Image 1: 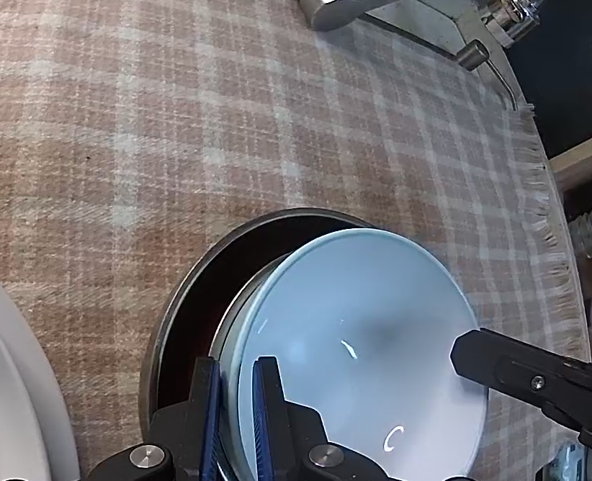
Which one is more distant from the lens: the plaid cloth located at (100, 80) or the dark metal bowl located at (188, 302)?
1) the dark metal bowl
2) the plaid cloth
2
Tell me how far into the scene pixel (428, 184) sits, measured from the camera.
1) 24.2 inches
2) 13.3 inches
2
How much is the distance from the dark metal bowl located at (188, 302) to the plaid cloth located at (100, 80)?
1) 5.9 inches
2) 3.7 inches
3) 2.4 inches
1
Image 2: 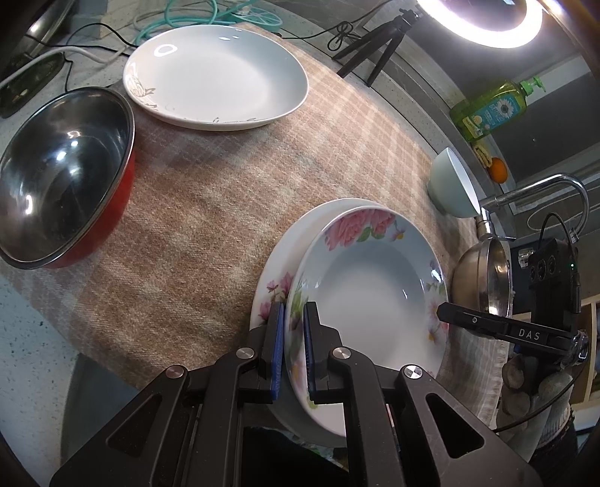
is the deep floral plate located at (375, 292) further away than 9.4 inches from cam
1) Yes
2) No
2
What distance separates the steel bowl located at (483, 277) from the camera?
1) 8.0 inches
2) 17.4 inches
1
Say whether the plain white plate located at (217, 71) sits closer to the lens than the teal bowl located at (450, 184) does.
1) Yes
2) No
1
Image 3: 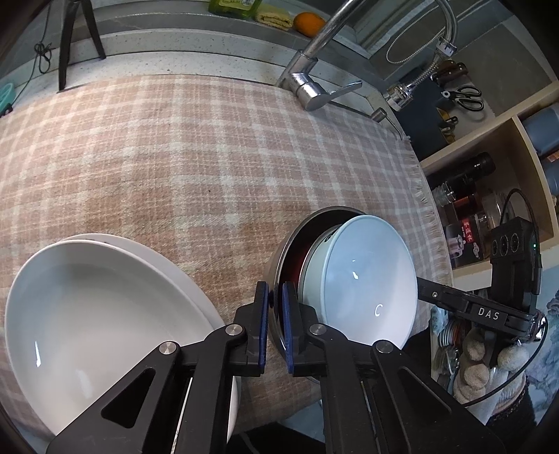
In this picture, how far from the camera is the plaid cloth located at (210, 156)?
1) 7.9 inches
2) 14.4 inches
1
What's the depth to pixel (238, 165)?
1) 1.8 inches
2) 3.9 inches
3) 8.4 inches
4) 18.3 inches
3
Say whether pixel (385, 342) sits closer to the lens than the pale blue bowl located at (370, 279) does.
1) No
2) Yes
2
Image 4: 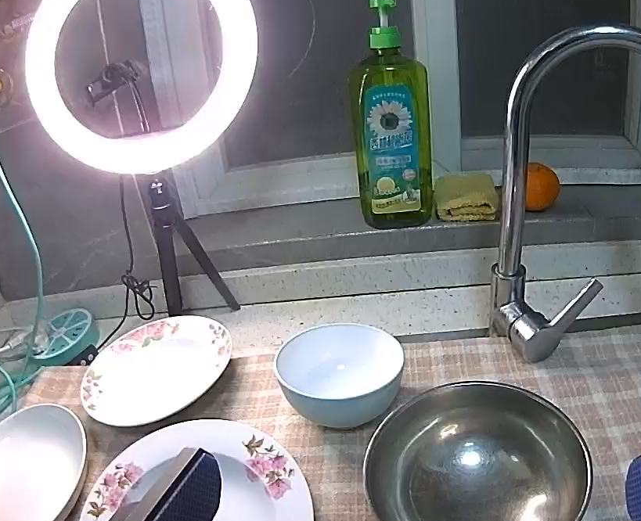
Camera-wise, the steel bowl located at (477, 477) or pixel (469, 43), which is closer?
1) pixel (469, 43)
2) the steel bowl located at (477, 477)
2
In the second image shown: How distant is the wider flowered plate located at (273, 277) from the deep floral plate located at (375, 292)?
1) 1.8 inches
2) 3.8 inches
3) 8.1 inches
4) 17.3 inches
2
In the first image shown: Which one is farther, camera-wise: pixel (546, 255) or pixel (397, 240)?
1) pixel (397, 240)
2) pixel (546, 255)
2
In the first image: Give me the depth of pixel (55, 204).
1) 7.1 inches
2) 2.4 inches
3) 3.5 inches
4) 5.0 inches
1
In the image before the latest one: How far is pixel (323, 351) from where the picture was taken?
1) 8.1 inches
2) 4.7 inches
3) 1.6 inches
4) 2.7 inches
4
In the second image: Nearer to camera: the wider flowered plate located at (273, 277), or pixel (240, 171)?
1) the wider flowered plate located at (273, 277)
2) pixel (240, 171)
1
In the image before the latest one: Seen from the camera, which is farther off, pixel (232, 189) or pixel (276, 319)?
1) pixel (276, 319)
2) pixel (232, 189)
2
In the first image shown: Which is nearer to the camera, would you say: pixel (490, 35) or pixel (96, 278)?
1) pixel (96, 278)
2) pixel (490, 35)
1
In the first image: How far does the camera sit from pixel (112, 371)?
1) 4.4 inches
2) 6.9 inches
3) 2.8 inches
2
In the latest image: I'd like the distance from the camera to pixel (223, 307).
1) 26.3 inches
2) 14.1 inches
1
